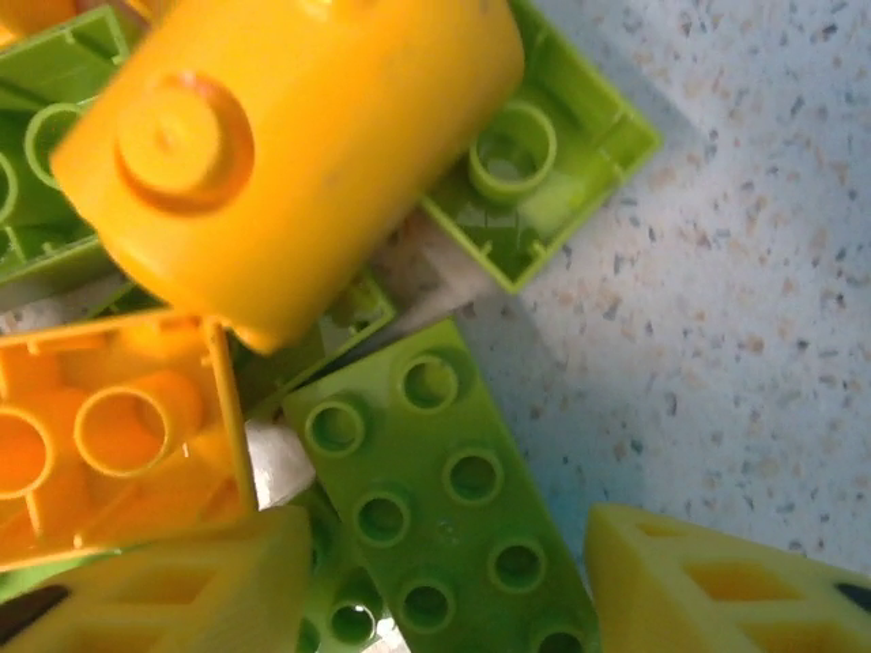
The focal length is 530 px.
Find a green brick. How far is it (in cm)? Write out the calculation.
Position in the image: (425, 476)
Edges: (365, 561), (530, 477)
Span in pixels = √((530 − 365)² + (561 − 477)²) = 185 px
Physical span ≈ 3.2 cm
Distance = focal length × physical span / span in pixels = 530 × 3.2 / 185 = 9.2 cm
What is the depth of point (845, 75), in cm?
9.7
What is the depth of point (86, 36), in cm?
8.4
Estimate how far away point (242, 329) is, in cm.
6.3
